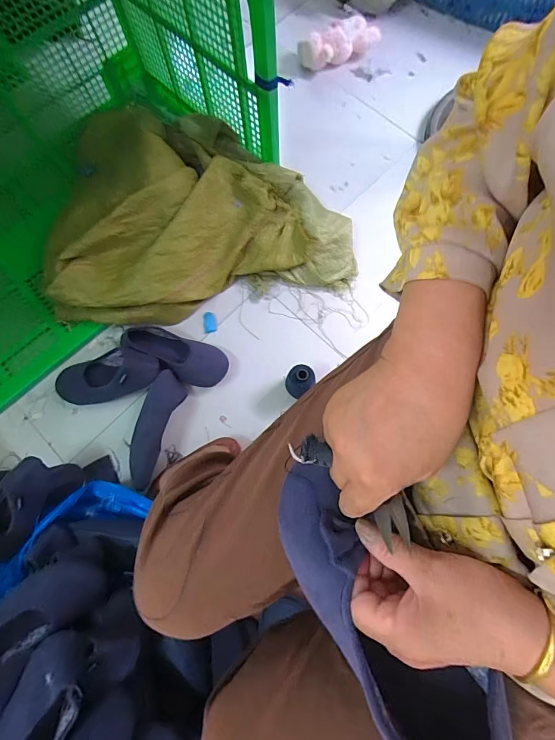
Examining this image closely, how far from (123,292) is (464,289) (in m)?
0.75

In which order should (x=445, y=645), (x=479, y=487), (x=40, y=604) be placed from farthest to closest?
1. (x=40, y=604)
2. (x=479, y=487)
3. (x=445, y=645)

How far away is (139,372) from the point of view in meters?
0.79

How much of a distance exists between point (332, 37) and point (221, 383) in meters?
1.04

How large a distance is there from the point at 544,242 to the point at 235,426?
71.0 centimetres

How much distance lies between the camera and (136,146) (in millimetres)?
863

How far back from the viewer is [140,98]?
105.4 cm

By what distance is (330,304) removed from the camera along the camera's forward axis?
90.0 cm

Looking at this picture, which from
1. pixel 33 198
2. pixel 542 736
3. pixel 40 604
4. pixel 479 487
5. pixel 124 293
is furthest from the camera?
pixel 33 198

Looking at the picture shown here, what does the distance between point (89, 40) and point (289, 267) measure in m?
0.76

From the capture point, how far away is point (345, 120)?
104.8 cm

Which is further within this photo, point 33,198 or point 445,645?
point 33,198

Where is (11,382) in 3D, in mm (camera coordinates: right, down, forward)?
(-624, 29, 871)

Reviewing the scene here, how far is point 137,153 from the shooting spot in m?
0.86

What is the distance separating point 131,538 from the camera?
2.325 feet

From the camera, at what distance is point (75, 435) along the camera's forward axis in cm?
84.3

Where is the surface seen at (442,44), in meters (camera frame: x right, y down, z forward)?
(0.510, -1.008, 1.152)

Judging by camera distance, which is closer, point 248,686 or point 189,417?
point 248,686

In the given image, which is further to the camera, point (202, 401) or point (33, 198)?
point (33, 198)

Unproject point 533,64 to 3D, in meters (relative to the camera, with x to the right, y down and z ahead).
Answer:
(0.143, -0.170, 0.208)

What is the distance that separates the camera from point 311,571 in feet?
0.91

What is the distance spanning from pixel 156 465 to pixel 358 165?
0.93 meters

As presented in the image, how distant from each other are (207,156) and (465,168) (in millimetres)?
802
